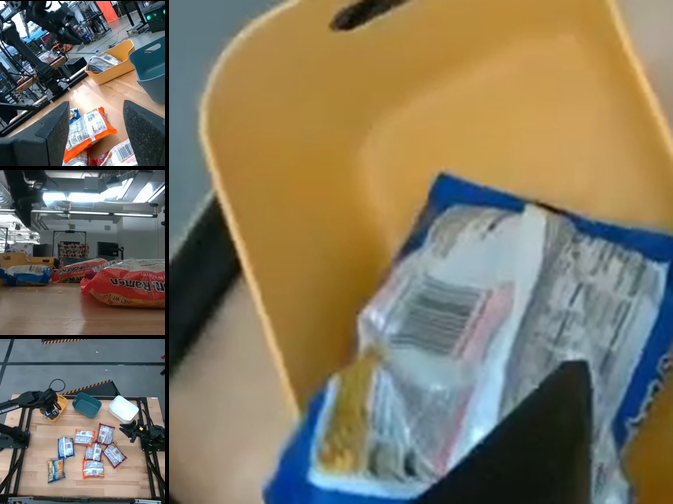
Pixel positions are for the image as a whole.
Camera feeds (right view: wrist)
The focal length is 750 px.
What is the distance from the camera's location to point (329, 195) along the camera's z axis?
29.8 centimetres

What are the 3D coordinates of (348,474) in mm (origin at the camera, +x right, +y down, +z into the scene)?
(-19, 63, 217)

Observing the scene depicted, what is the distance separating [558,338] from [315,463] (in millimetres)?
78

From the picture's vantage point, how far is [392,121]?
1.023ft

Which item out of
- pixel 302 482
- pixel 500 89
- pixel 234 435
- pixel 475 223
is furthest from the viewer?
pixel 234 435

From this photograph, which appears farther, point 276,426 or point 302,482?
point 276,426

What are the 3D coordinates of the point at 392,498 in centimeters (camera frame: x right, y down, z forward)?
(-0.7, 6.8, 21.1)

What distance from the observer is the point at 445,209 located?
0.282 m

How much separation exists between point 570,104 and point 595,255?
76 mm

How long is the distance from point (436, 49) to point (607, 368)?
0.137 meters

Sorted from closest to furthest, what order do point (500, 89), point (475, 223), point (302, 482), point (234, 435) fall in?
point (302, 482) < point (475, 223) < point (500, 89) < point (234, 435)

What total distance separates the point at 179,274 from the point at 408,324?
14.2 cm

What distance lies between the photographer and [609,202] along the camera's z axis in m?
0.279

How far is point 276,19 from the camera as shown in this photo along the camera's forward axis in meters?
0.256

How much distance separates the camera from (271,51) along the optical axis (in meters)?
0.267

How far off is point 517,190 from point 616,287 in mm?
76

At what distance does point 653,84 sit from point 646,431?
5.15 inches

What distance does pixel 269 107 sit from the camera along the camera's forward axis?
0.275 metres

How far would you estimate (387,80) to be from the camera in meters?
0.293

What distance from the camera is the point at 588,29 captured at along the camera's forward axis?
0.272 metres

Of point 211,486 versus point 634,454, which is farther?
point 211,486

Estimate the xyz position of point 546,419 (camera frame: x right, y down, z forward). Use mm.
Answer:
(14, 19, 82)

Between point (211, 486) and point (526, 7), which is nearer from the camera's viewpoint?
point (526, 7)
